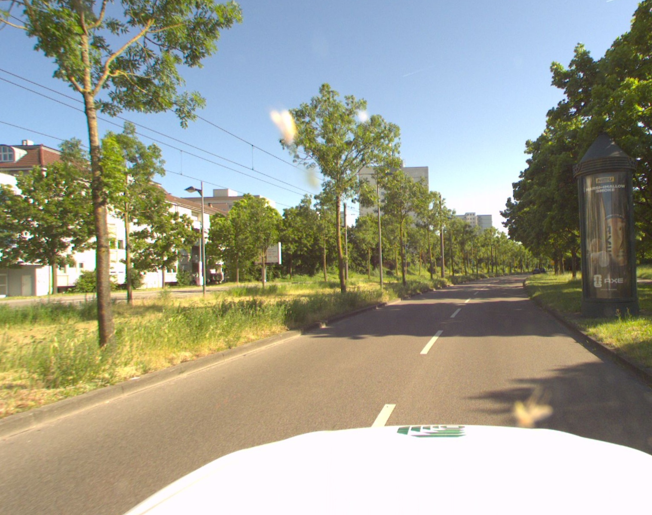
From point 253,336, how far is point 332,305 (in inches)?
186

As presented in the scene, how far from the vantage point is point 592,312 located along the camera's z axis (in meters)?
9.86

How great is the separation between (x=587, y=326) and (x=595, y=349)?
184 cm

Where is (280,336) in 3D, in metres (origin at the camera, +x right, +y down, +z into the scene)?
(-0.88, 1.71, 9.61)

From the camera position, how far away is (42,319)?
1506cm

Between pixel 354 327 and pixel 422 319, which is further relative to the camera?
pixel 422 319

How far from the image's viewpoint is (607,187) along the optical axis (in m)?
9.90

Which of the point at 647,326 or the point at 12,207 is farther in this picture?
the point at 12,207

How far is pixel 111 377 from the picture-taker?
6.11 meters

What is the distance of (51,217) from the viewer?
34.3 metres

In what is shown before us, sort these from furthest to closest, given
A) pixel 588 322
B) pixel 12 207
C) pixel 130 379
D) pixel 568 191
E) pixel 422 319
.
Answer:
1. pixel 12 207
2. pixel 568 191
3. pixel 422 319
4. pixel 588 322
5. pixel 130 379

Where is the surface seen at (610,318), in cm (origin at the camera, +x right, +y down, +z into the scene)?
(702, 149, 899)

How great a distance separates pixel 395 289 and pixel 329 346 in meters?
13.6

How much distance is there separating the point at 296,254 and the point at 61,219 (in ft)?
109

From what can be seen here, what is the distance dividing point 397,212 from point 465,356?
2100 cm

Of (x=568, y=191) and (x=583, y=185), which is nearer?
(x=583, y=185)

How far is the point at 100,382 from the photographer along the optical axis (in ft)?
19.6

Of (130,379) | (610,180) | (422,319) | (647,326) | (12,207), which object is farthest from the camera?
(12,207)

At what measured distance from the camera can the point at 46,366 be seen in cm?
703

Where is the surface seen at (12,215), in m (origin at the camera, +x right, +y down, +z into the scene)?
(-20.46, -2.78, 34.51)

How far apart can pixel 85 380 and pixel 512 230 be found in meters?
43.3

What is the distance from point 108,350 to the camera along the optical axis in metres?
6.23

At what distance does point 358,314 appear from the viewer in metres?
14.5
